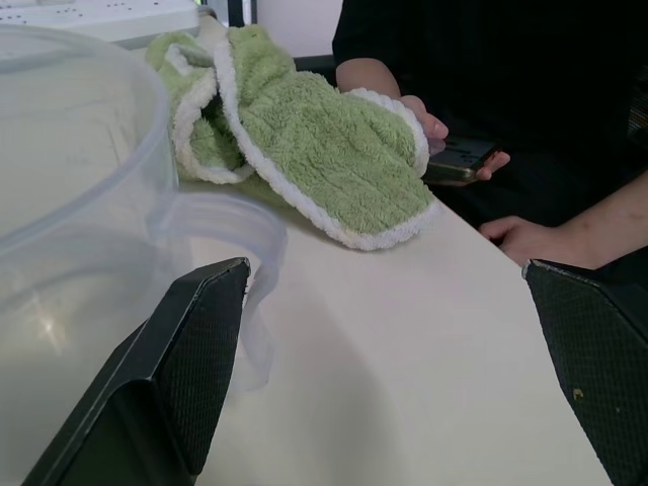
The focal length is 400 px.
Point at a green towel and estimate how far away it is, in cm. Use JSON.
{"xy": [264, 127], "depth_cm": 20.6}
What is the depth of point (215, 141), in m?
0.209
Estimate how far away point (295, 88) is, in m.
0.213
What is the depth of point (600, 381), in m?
0.071
